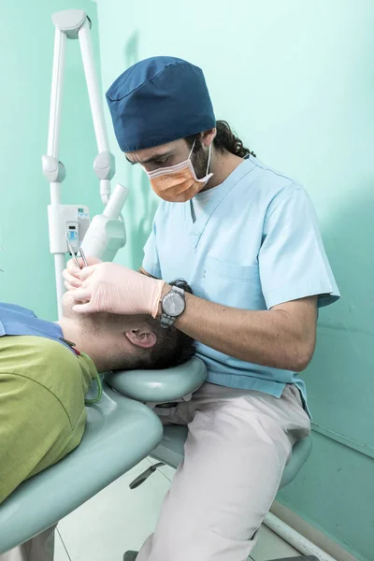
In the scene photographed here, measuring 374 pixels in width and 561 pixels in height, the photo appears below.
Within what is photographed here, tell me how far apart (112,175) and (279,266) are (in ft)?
4.03

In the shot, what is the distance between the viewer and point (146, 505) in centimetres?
167

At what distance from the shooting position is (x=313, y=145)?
1240 millimetres

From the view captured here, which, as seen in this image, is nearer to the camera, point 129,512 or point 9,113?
point 129,512

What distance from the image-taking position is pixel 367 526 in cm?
127

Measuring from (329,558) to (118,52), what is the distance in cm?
261

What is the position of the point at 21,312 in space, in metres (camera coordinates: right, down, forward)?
(-0.46, 0.09, 1.03)

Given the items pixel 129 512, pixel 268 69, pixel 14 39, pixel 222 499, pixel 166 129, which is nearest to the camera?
pixel 222 499

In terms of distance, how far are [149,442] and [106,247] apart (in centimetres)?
110

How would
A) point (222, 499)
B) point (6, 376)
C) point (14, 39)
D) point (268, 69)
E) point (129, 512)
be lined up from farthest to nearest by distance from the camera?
point (14, 39), point (129, 512), point (268, 69), point (222, 499), point (6, 376)

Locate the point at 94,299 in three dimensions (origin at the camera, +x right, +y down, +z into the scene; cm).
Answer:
(-24, 5, 96)

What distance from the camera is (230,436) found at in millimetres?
905

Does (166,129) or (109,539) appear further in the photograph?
(109,539)

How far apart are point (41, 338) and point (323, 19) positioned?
1.25 m

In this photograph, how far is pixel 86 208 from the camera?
198 centimetres

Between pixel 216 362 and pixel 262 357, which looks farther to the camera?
pixel 216 362

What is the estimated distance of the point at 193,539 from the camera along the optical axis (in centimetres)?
76

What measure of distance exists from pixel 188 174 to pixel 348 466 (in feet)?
3.72

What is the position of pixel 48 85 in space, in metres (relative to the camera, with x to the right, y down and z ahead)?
(-0.78, -1.09, 2.07)

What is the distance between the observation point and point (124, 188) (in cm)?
174

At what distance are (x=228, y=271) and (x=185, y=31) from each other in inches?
48.8

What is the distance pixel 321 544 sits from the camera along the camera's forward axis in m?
1.42

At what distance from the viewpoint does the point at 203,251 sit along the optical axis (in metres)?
1.13
